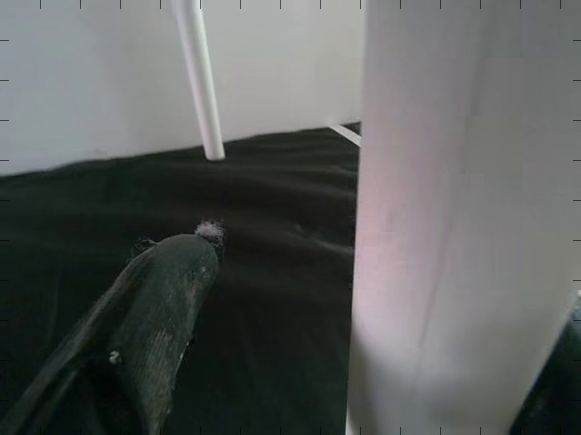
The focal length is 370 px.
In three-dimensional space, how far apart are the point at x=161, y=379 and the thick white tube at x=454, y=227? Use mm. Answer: 57 mm
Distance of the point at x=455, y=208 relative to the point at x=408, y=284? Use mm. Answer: 15 mm
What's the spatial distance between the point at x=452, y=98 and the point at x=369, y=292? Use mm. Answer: 37 mm
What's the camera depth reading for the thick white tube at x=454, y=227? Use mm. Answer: 57 mm
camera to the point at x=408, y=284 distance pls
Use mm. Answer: 62 mm
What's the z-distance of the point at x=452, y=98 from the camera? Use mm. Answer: 51 mm
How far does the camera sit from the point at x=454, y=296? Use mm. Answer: 59 mm
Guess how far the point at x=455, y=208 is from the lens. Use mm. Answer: 56 mm
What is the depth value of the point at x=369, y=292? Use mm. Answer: 70 mm
